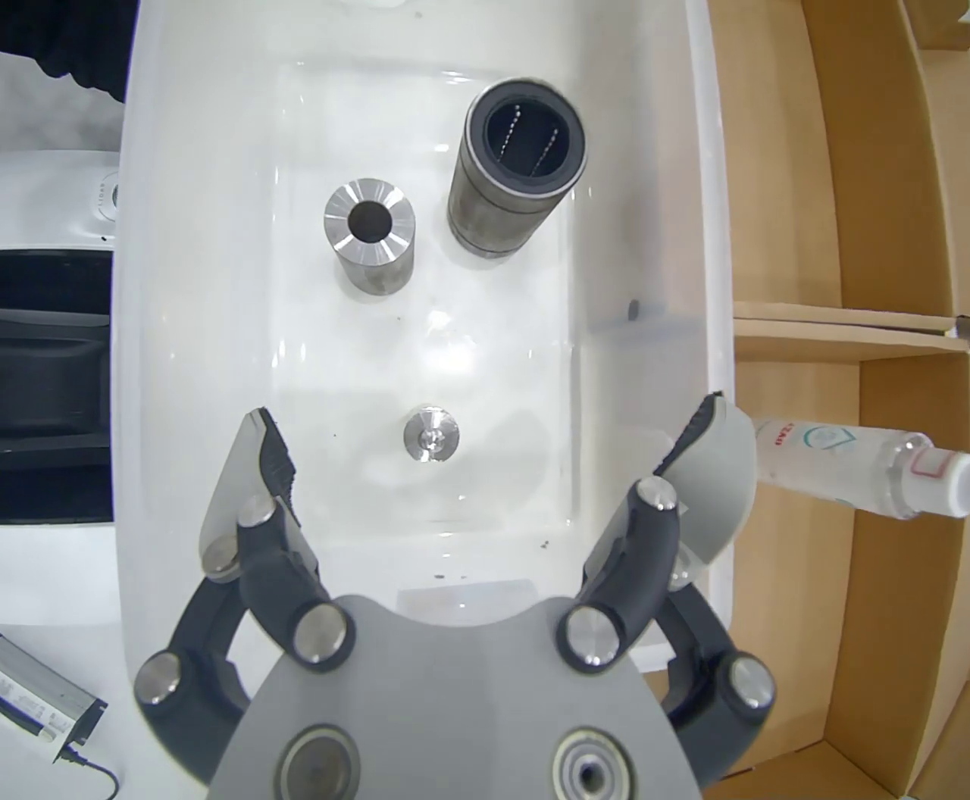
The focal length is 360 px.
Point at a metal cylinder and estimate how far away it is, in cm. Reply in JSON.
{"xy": [524, 140], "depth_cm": 15.7}
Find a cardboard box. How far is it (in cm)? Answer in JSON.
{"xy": [853, 607], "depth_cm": 24.5}
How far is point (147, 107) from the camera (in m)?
0.103
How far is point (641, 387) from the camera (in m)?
0.164
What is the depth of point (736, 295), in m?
0.232
